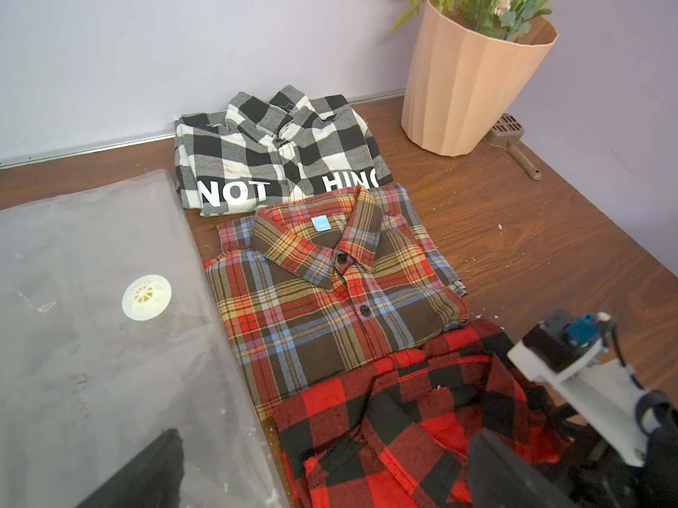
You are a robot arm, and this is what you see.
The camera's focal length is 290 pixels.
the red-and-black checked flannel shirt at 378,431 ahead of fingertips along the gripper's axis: 10 centimeters
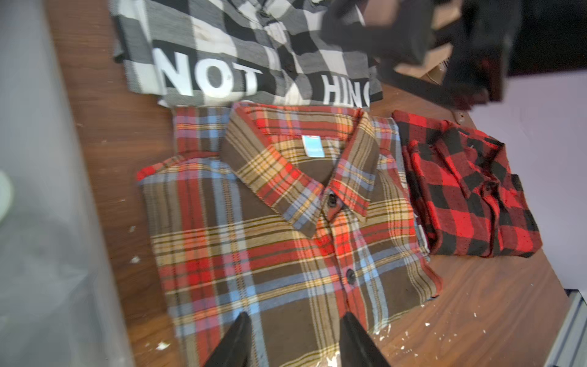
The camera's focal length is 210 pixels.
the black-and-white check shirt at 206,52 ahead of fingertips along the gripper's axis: 17 centimeters
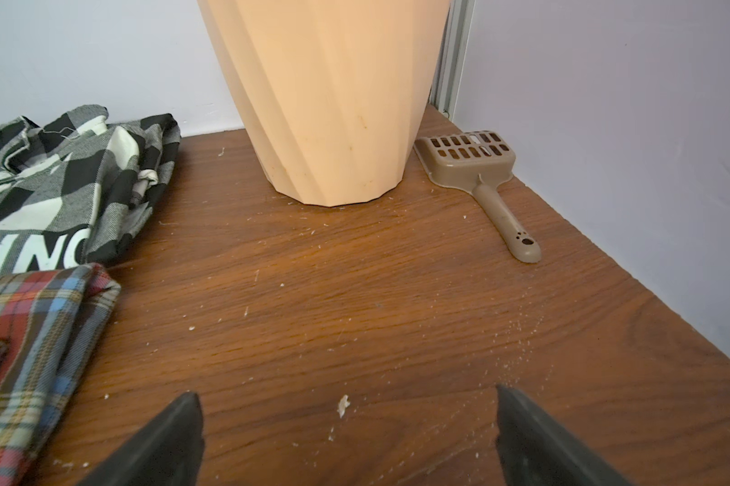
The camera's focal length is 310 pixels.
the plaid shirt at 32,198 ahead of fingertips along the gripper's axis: 20 centimeters
